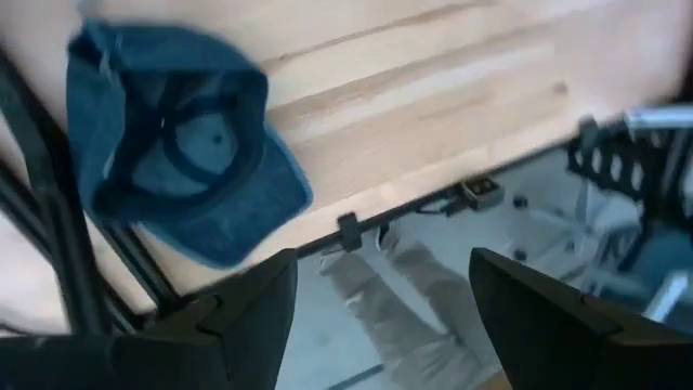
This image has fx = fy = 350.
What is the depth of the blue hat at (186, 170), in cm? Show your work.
Real span: about 20.4 cm
Edges: (181, 251), (196, 33)
Span in pixels = sqrt((196 - 181)^2 + (251 - 33)^2) = 219 px
Depth = focal length * real span / span in pixels = 350 * 20.4 / 219 = 32.6 cm
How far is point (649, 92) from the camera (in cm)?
57.3
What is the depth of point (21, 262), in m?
0.341
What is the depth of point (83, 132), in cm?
27.3
